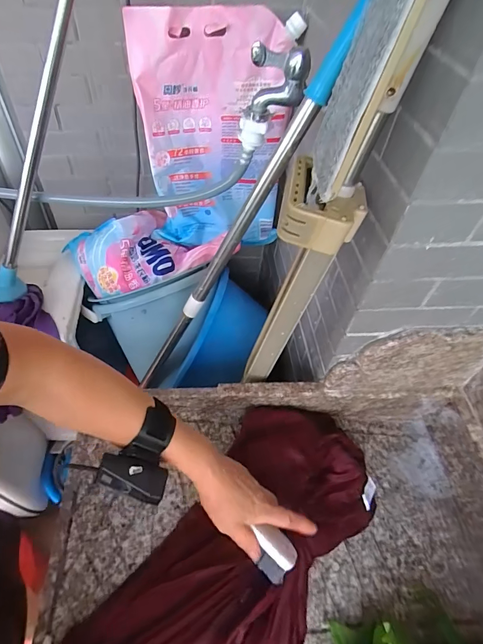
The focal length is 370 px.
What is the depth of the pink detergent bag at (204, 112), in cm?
70.2
